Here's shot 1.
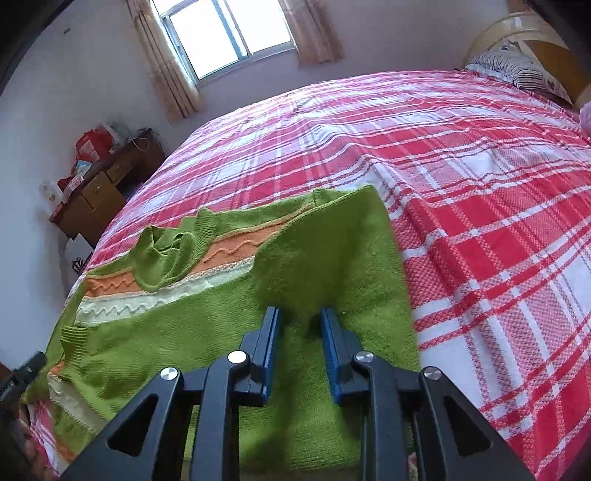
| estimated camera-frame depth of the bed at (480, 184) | 15 cm |
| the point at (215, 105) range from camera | 157 cm |
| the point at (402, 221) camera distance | 15 cm |
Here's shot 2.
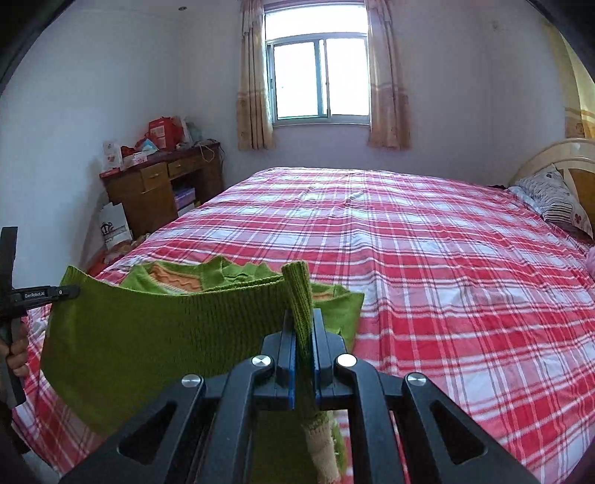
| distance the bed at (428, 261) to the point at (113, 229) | 203 cm |
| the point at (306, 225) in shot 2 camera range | 54 cm |
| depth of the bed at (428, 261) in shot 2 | 39 cm |
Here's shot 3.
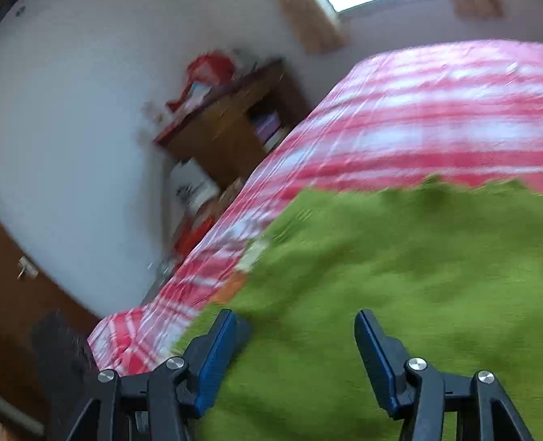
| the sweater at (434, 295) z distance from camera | 12 cm |
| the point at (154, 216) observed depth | 163 cm |
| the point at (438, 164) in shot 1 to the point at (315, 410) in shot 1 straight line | 24 cm |
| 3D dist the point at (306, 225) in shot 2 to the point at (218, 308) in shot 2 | 43 cm |
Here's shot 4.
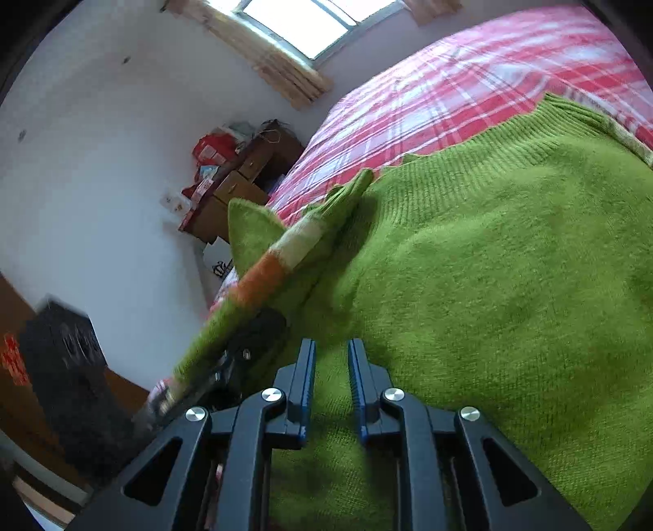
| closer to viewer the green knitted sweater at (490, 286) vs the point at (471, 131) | The green knitted sweater at (490, 286) |
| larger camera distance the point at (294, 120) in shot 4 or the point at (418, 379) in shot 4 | The point at (294, 120) in shot 4 |
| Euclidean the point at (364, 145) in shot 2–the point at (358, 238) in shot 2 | 172 cm |
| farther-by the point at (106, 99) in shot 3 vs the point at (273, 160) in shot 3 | 88 cm |
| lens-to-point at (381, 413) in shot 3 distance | 8 cm |
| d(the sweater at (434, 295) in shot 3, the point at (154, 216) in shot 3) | 177 cm |
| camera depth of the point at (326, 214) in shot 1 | 14 cm |
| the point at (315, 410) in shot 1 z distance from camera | 9 cm |
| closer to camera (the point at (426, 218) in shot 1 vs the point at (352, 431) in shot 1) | The point at (352, 431) in shot 1 |
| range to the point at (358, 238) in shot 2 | 47 cm |
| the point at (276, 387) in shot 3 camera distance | 13 cm |
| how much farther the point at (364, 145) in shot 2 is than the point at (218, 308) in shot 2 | 168 cm |
